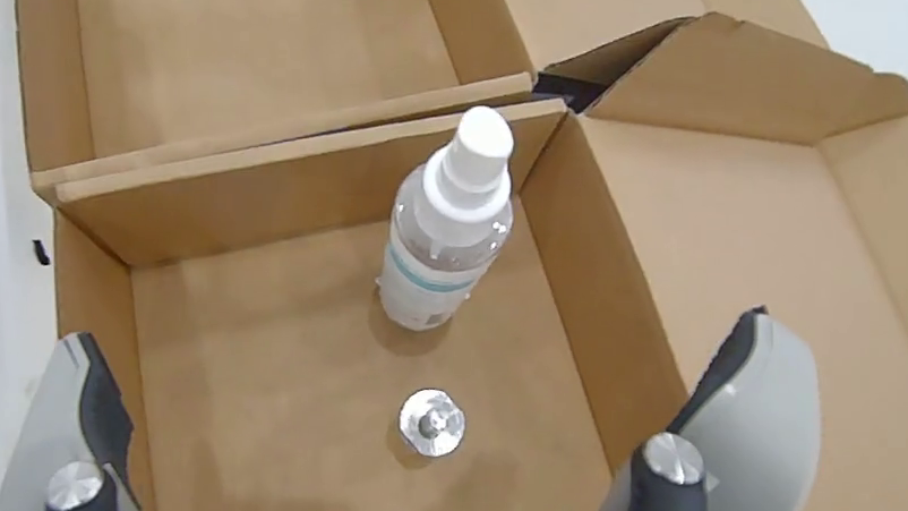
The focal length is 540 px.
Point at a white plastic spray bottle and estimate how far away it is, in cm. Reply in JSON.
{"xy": [447, 233], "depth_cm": 16.6}
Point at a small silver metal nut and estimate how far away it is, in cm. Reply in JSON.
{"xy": [428, 419], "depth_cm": 24.9}
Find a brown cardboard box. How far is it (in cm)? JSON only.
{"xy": [256, 458], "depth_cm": 24.3}
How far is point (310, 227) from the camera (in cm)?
26.9
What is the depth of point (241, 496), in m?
0.238
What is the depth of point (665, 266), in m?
0.214
